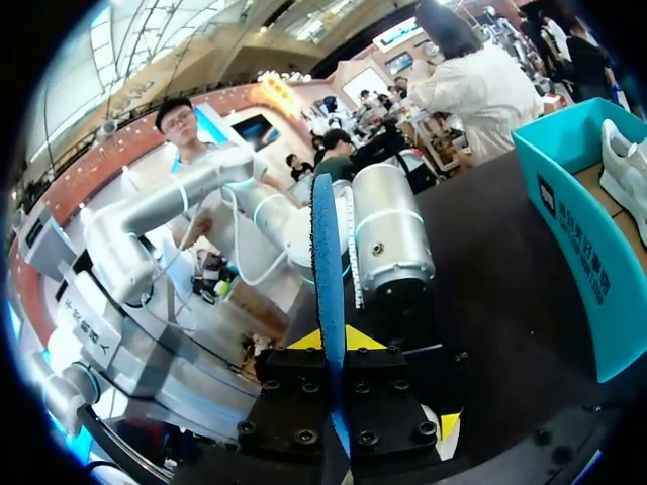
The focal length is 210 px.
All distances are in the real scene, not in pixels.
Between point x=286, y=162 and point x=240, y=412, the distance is 361cm.
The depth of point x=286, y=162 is 343cm.
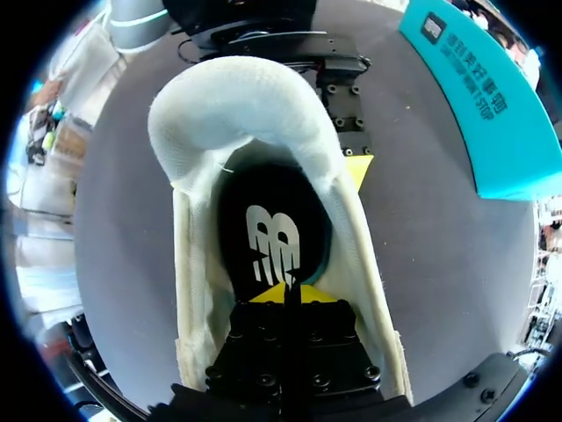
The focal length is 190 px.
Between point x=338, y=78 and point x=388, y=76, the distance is 15cm.
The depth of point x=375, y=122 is 15cm.
